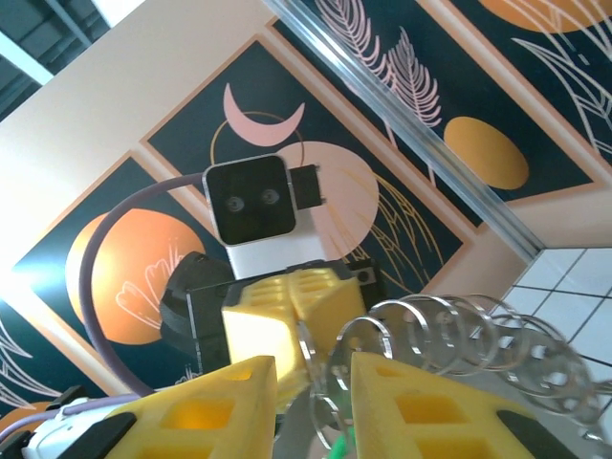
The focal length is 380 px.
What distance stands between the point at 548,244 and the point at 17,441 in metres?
0.88

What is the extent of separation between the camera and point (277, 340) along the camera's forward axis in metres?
0.12

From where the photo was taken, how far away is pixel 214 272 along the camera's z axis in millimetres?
274

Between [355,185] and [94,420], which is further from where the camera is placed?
[355,185]

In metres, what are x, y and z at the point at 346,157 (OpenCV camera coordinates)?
(0.085, -0.158, 0.784)

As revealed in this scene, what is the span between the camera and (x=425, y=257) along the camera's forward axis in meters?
0.79

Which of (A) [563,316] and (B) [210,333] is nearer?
(B) [210,333]

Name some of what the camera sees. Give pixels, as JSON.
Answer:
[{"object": "key", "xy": [338, 447]}]

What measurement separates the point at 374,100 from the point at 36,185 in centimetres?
67.8

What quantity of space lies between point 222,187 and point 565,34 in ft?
1.53

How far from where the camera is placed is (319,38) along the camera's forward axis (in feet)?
2.52

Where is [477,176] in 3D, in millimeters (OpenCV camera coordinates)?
(354, -117, 774)

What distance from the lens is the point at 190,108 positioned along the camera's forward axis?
752 mm

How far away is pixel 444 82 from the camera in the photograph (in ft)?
2.08

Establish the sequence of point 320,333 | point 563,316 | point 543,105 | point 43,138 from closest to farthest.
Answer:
1. point 320,333
2. point 543,105
3. point 563,316
4. point 43,138

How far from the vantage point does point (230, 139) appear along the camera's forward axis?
759 millimetres

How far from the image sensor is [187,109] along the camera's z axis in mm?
751

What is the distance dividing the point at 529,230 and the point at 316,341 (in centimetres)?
81.2
